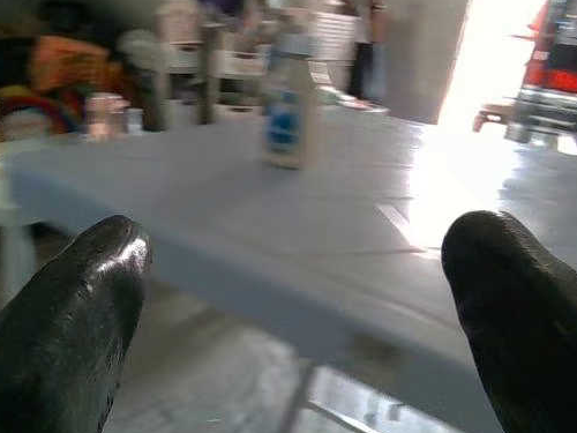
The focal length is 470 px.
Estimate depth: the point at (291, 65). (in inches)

18.9 inches

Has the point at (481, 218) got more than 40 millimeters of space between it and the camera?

Yes

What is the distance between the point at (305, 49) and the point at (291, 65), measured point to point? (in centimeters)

2.1 centimeters

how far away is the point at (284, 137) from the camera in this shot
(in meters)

0.498 meters

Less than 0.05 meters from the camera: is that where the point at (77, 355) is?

No

